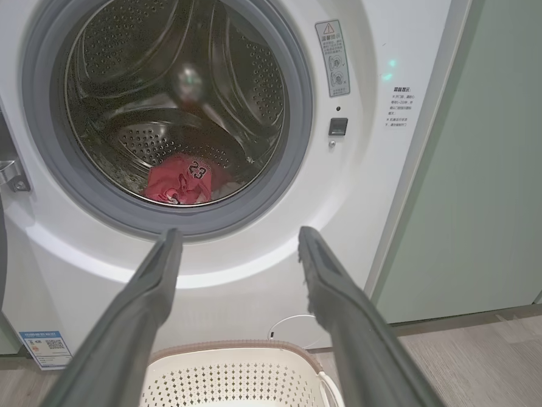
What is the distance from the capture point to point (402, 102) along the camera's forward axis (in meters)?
0.357

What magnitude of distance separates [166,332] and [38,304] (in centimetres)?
20.7

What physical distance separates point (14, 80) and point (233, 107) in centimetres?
44.9

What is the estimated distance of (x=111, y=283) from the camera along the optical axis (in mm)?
432

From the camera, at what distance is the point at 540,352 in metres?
0.681

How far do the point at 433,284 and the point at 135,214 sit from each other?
1.749 ft

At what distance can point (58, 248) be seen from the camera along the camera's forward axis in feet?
1.281

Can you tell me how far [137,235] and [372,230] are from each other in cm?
34.5

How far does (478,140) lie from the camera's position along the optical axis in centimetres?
41.9

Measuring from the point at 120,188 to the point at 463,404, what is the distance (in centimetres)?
71.7

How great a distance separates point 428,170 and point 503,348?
0.537 meters

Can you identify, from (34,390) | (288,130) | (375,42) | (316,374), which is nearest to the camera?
(375,42)

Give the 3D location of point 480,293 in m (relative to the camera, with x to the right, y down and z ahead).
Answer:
(0.418, 0.181, 0.622)

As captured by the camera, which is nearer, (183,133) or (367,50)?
(367,50)

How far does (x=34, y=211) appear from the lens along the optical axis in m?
0.363

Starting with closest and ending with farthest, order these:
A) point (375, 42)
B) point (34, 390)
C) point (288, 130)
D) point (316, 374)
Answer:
point (375, 42)
point (288, 130)
point (316, 374)
point (34, 390)

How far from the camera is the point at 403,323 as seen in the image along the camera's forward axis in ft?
2.256

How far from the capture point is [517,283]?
2.066ft

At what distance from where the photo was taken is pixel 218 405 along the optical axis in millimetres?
521

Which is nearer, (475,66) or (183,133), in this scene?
(475,66)

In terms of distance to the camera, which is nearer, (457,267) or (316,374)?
(316,374)

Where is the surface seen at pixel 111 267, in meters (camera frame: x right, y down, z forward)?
(-0.239, 0.096, 0.433)

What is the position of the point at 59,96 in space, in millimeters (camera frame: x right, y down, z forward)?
(-234, -119, 311)
